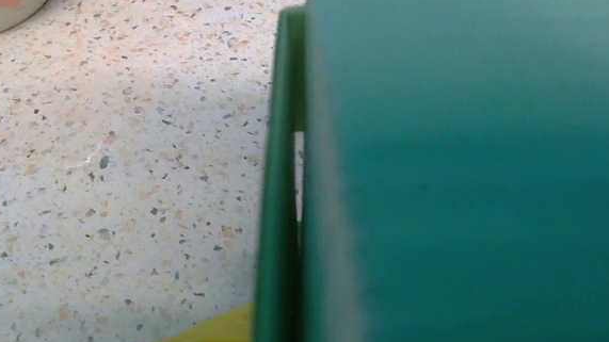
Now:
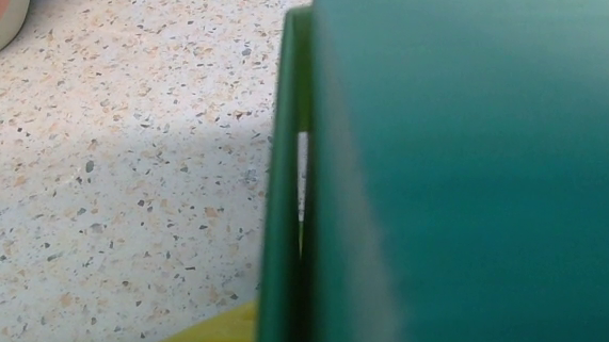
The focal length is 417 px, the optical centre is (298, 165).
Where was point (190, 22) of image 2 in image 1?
[227, 8]
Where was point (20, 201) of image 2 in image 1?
[29, 193]
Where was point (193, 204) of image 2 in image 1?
[210, 219]
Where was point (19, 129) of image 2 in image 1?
[36, 111]
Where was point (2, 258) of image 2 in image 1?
[3, 255]
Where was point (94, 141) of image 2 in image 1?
[112, 133]
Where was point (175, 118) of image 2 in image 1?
[200, 117]
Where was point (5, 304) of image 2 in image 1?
[1, 307]
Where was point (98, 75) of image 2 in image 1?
[124, 58]
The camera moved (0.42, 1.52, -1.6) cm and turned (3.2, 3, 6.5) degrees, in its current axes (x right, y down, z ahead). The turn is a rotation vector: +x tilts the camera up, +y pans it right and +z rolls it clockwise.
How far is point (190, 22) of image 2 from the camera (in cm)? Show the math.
Match in image 1: (227, 8)
Lens distortion: small
Corrected for the turn = (227, 8) rotated by (-3.2, -3, -6.5) degrees = (190, 43)
Disparity in y = 43 - 22 = 21 px
Pixels from centre = 43 - 165 = -122 px
Depth = (focal length * move down - pixels from centre * move ahead) / disparity = (417 * 1.52 - (-122) * (-1.6)) / 21 = (633.84 - 195.2) / 21 = 438.64 / 21 = 20.9 cm
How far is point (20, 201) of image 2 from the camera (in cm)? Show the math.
Match in image 1: (29, 193)
Lens distortion: small
Corrected for the turn = (29, 193) rotated by (-3.2, -3, -6.5) degrees = (1, 251)
Disparity in y = 251 - 201 = 50 px
Pixels from centre = 251 - 165 = 86 px
Depth = (focal length * move down - pixels from centre * move ahead) / disparity = (417 * 1.52 - 86 * (-1.6)) / 50 = (633.84 - (-137.6)) / 50 = 771.44 / 50 = 15.4 cm
